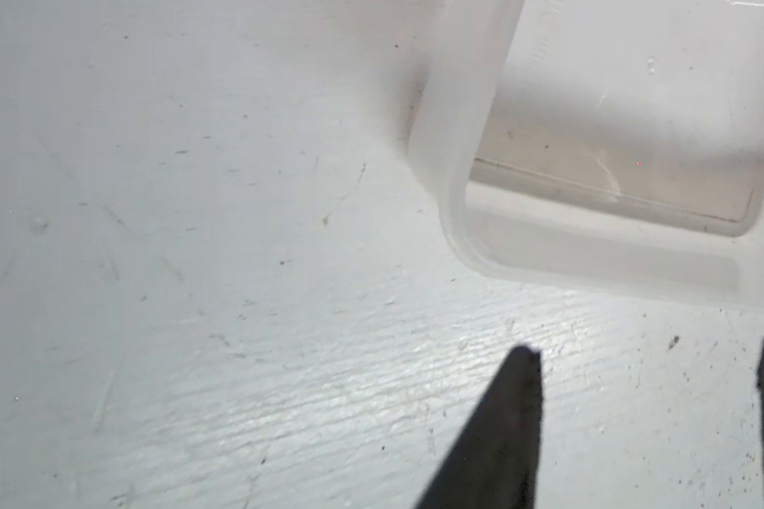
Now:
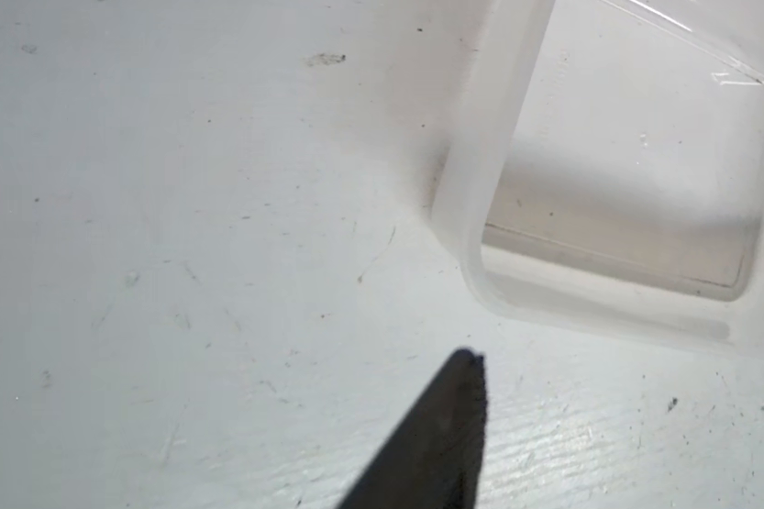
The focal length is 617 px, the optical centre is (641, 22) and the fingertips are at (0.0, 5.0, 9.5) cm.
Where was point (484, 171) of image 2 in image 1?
[471, 100]
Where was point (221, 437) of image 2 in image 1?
[166, 397]
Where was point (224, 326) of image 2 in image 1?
[162, 277]
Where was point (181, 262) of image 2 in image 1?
[102, 205]
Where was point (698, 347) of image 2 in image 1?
[702, 287]
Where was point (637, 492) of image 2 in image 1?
[635, 430]
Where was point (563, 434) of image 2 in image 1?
[558, 376]
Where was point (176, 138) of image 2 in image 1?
[83, 57]
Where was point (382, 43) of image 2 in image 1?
out of view
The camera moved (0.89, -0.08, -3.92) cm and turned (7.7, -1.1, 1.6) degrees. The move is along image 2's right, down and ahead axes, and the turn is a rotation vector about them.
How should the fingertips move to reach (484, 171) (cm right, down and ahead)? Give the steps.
Match in image 1: (471, 100)
Lens distortion: small, but non-square pixels can throw off triangulation
Depth ≈ 19.3 cm
Right of the camera ≈ -4.9 cm
Down from the camera ≈ 4.4 cm
From the fingertips = (right, down, depth) - fingertips = (-4.9, 4.4, 19.3) - (0.0, 5.0, 9.5) = (-4.9, -0.6, 9.8) cm
Between the fingers? no
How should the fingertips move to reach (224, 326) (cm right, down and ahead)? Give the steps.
Match in image 1: (162, 277)
Lens distortion: small
With the camera's turn undone = (162, 277) rotated by (-7.7, 1.1, -1.6) degrees = (157, 390)
Shift in x = 157 - 224 = -67 px
Pixels from centre = 157 - 641 = -484 px
Depth = (focal length · move right - pixels from centre · move ahead) / shift = (617 · 0.89 - (-484) · (-3.92)) / (-67) = (549.13 - 1897.28) / (-67) = -1348.15 / (-67) = 20.1 cm
Right of the camera ≈ -13.6 cm
Down from the camera ≈ 9.3 cm
From the fingertips = (right, down, depth) - fingertips = (-13.6, 9.3, 20.1) - (0.0, 5.0, 9.5) = (-13.6, 4.3, 10.6) cm
Between the fingers? no
